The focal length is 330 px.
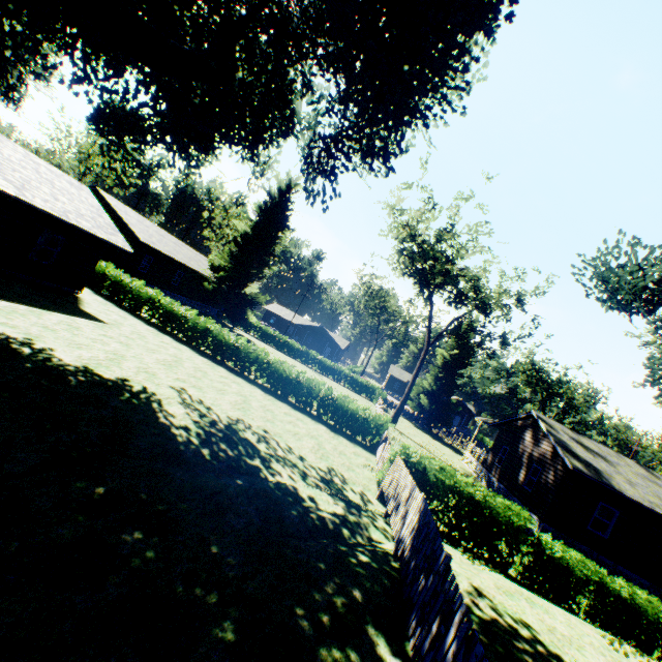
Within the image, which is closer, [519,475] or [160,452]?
[160,452]

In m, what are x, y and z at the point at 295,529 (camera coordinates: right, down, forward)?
(-0.75, 4.15, 6.94)

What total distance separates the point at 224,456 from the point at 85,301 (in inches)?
578

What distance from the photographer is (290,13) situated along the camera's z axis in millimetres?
10984

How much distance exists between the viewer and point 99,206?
809 inches

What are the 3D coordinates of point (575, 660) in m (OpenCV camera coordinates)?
(4.44, 5.98, 6.01)

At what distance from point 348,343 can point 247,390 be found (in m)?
61.5

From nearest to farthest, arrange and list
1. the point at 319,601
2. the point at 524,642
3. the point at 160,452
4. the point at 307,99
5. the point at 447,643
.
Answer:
the point at 447,643 → the point at 319,601 → the point at 524,642 → the point at 160,452 → the point at 307,99

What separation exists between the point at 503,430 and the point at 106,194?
39458mm

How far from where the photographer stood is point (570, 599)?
34.8 ft

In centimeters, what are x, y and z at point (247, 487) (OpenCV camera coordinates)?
(-194, 365, 771)

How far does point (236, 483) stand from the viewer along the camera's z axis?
25.2ft

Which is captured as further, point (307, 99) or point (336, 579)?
point (307, 99)

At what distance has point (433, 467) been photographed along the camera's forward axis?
12.4 m

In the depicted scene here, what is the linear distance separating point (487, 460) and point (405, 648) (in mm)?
26331

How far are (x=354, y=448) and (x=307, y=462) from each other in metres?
5.68

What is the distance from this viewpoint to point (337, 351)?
75.6 metres

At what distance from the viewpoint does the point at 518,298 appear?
32.3 metres

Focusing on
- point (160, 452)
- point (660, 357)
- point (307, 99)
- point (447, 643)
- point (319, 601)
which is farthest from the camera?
point (660, 357)

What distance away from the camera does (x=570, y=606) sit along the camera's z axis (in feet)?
34.8

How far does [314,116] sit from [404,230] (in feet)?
55.2

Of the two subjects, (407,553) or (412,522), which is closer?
(407,553)

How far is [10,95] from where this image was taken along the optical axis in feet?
93.8
